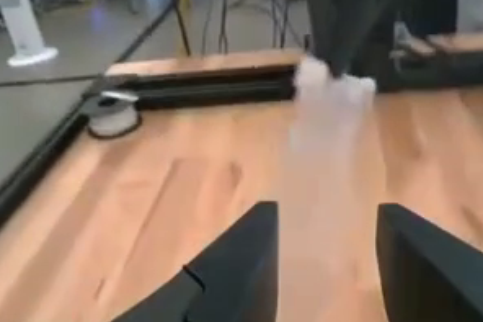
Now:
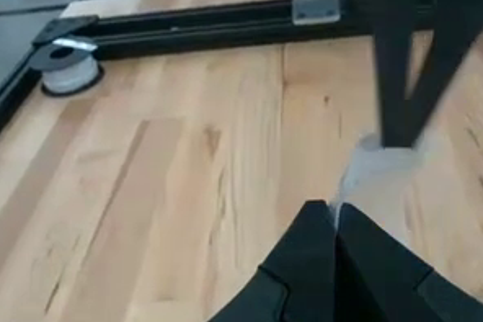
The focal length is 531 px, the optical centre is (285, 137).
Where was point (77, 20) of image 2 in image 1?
[120, 77]
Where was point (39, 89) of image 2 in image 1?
[86, 132]
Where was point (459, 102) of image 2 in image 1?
[448, 147]
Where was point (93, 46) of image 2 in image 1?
[135, 97]
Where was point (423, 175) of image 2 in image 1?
[411, 202]
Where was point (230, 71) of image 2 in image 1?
[252, 121]
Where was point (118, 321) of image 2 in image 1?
hidden
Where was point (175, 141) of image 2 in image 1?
[204, 175]
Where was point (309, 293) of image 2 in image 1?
on the gripper
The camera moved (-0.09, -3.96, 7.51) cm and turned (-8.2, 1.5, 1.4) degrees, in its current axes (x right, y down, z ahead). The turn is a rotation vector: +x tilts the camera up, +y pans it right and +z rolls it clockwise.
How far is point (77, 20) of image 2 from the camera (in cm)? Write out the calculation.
Match in image 1: (120, 77)
Lens distortion: small
Without the rotation = (120, 77) rotated by (8.2, -1.5, -1.4) degrees = (98, 2)
Disparity in x = 98 - 77 = 21 px
Pixels from centre = 98 - 285 = -187 px
Depth = (focal length * move right - pixels from centre * move ahead) / disparity = (531 * (-0.09) - (-187) * 7.51) / 21 = (-47.79 - (-1404.37)) / 21 = 1356.58 / 21 = 64.6 cm
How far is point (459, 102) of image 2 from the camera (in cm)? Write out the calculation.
Match in image 1: (448, 147)
Lens distortion: small
Without the rotation = (448, 147) rotated by (8.2, -1.5, -1.4) degrees = (433, 67)
Disparity in y = 67 - 102 = -35 px
Pixels from centre = 67 - 137 = -70 px
Depth = (focal length * move down - pixels from centre * move ahead) / disparity = (531 * (-3.96) - (-70) * 7.51) / (-35) = (-2102.76 - (-525.7)) / (-35) = -1577.06 / (-35) = 45.1 cm
